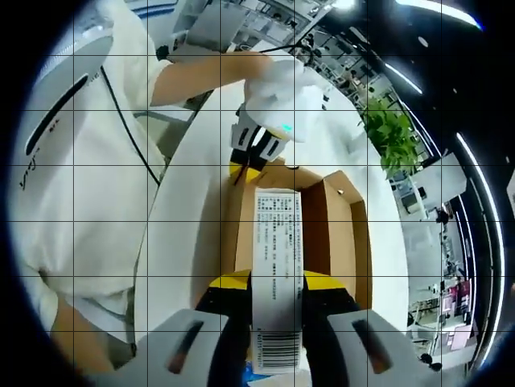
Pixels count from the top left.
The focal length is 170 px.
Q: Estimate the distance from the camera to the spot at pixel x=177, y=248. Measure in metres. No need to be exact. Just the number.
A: 0.22
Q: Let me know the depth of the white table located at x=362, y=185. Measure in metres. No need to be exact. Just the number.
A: 0.66
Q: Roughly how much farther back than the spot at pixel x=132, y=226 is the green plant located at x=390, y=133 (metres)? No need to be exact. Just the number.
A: 0.32
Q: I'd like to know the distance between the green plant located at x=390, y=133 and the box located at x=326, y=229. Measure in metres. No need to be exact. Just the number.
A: 0.54
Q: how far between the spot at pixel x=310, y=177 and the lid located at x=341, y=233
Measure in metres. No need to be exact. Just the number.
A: 0.13
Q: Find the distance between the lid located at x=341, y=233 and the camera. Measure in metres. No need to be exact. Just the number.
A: 0.31
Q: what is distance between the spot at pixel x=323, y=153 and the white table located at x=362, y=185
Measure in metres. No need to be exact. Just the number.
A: 0.25
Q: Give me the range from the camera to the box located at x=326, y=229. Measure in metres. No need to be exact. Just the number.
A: 0.27
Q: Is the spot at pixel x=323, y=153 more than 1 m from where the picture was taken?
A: no
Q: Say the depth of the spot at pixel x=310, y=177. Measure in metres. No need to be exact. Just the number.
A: 0.31
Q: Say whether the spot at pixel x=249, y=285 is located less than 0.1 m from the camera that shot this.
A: yes
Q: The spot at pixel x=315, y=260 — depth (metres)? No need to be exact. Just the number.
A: 0.27
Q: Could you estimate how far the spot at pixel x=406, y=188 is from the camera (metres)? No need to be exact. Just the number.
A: 3.14
